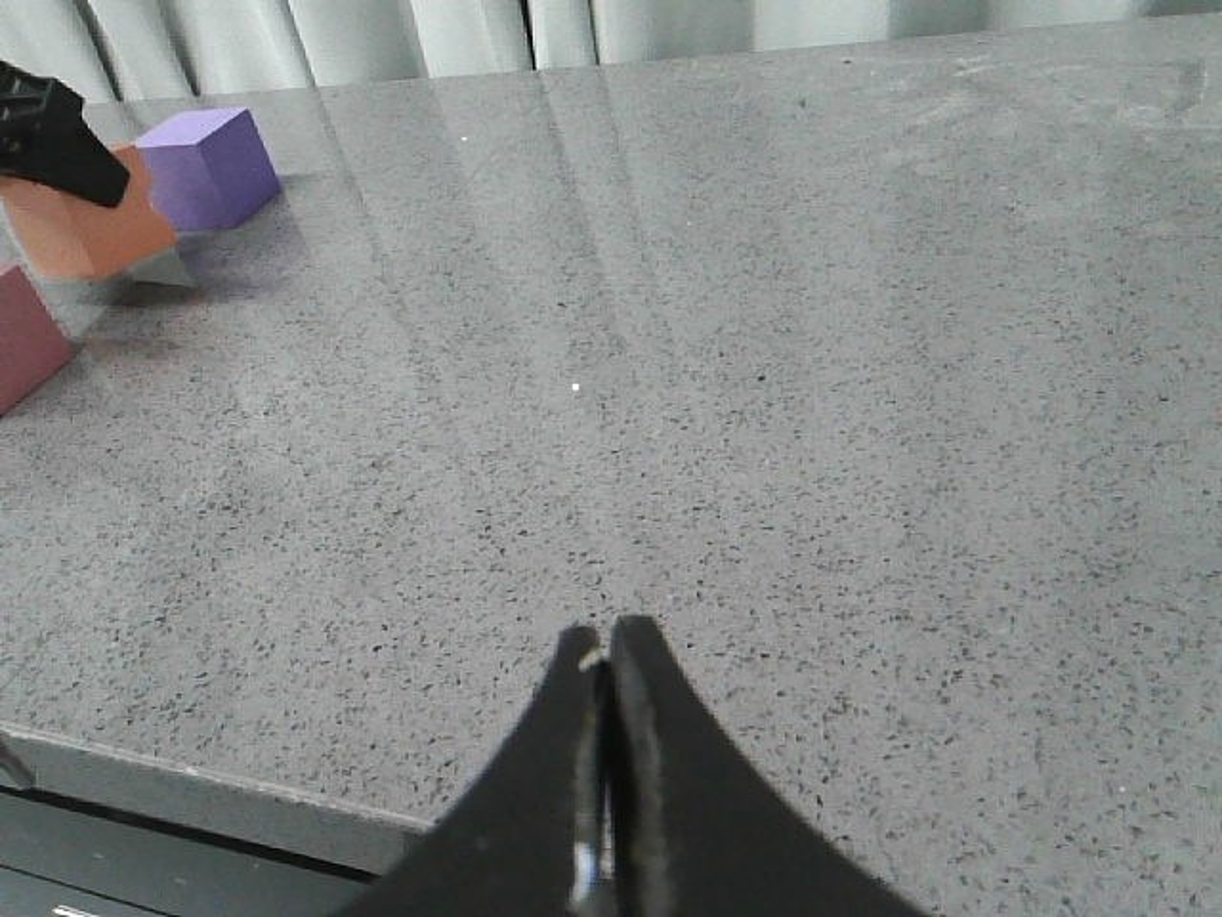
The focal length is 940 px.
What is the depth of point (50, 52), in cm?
93.7
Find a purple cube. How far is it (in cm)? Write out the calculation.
Location: (214, 176)
Endpoints: (183, 114), (231, 227)
Size in pixels = √((231 - 183)² + (227 - 114)²) = 123 px
Physical size ≈ 8.4 cm
Distance from the camera = focal length · physical size / size in pixels = 940 · 8.4 / 123 = 64.2 cm
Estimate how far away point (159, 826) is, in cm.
32.5
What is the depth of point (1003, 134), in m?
0.538
